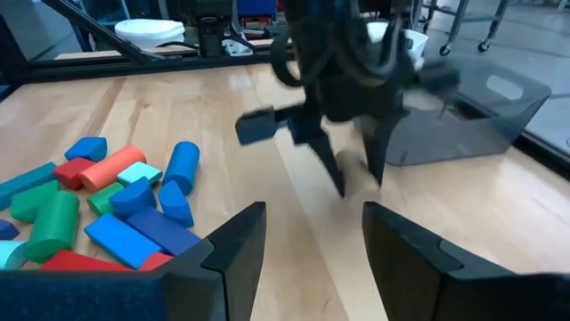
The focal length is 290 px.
**Question:** After mirroring the image left-to-right, would the green block @ (30, 199) sit to the right or left of the light blue block @ (139, 170)?
**Answer:** right

**Question:** After giving the photo a quarter turn to the left, is the gripper above or below the green block @ (30, 199)?
**Answer:** above

